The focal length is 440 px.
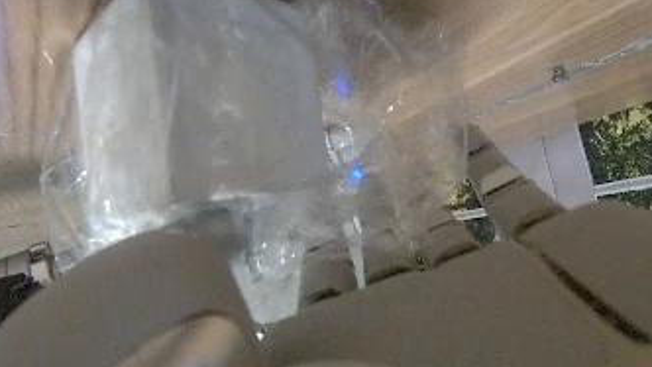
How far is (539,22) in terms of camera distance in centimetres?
19.3

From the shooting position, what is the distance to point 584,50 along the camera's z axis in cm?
24.5

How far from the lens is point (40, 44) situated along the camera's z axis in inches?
5.15

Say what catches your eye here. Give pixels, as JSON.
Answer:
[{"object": "plastic wrap", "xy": [378, 97]}, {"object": "block", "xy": [203, 97]}]

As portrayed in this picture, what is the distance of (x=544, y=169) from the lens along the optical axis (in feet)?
1.954

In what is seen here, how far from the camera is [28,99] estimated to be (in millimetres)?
166

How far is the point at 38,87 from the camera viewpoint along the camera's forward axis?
6.21 inches

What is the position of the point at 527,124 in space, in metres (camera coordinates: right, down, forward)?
(0.213, -0.058, 0.460)

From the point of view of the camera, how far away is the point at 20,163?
9.64 inches

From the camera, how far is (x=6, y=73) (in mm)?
143
